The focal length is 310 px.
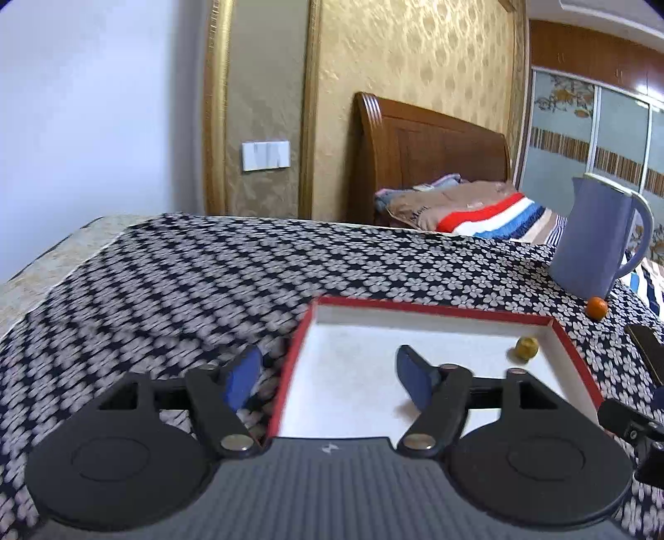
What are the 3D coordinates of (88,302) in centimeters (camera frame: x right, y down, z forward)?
(-34.3, 3.7, 34.5)

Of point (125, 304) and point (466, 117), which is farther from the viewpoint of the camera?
point (466, 117)

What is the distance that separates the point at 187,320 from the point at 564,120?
3786 millimetres

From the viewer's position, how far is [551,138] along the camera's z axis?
251.0cm

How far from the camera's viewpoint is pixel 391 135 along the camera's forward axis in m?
1.220

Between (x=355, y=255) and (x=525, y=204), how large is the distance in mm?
1682

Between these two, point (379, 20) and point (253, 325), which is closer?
point (253, 325)

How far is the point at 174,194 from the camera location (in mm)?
886

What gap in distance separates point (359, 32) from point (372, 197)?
73.1 centimetres

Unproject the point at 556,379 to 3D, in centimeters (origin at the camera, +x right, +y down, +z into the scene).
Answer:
(26.8, 12.2, 27.8)

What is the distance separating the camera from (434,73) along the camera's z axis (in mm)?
1375

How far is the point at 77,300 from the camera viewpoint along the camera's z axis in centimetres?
34.6

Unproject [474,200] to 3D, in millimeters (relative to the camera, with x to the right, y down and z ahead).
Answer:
(710, -368, 1362)

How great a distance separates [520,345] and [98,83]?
3.586 feet

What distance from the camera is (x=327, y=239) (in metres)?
0.576

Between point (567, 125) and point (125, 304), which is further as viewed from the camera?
point (567, 125)

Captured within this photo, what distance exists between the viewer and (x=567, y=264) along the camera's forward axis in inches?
18.71

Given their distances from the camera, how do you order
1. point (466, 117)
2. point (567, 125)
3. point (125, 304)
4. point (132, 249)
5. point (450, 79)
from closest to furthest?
point (125, 304), point (132, 249), point (450, 79), point (466, 117), point (567, 125)

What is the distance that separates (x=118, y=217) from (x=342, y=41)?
102.7 cm

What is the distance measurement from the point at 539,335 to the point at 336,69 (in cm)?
114.0

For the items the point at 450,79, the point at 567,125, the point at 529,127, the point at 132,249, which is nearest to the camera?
the point at 132,249

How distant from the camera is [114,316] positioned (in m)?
0.330

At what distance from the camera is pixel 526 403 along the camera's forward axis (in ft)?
0.249
